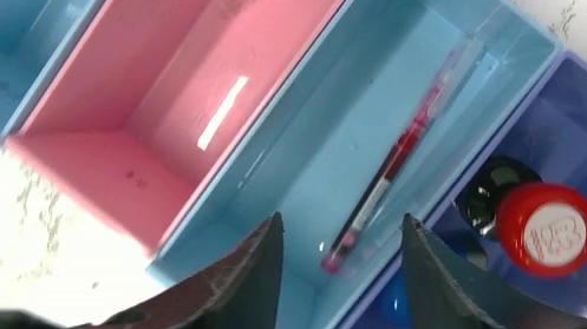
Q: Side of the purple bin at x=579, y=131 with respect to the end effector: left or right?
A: Easy: right.
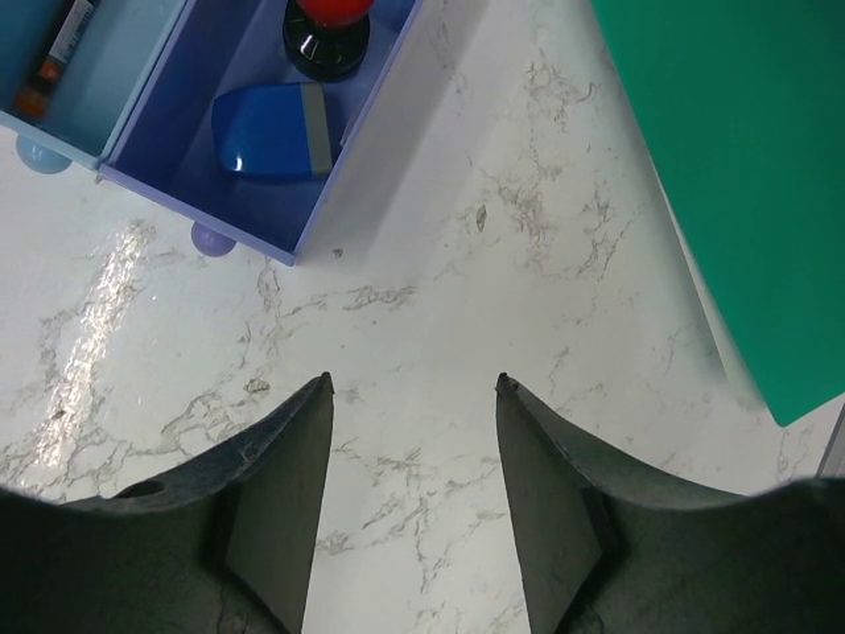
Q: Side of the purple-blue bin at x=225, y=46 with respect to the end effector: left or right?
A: Easy: left.
